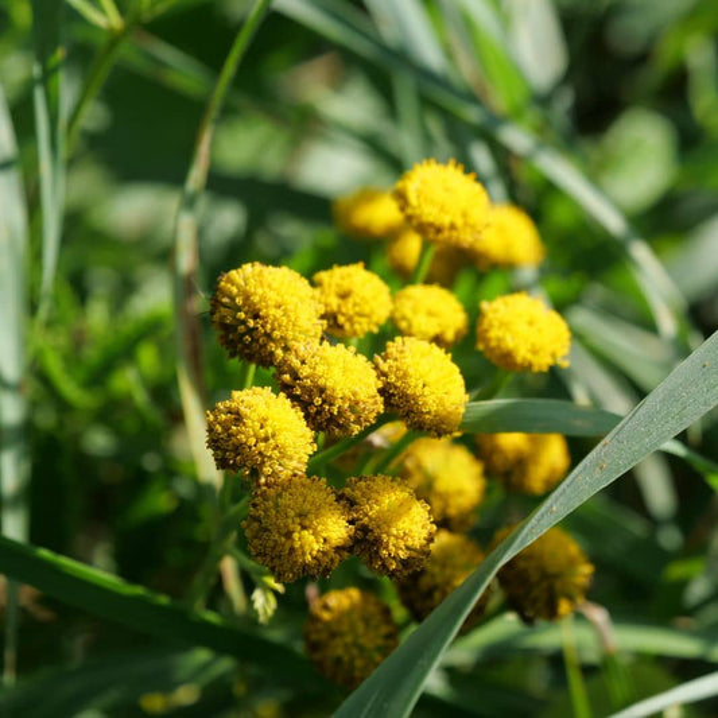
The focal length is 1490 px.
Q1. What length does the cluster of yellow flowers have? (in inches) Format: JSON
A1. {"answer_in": 1.9}

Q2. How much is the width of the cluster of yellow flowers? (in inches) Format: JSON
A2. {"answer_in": 1.3}

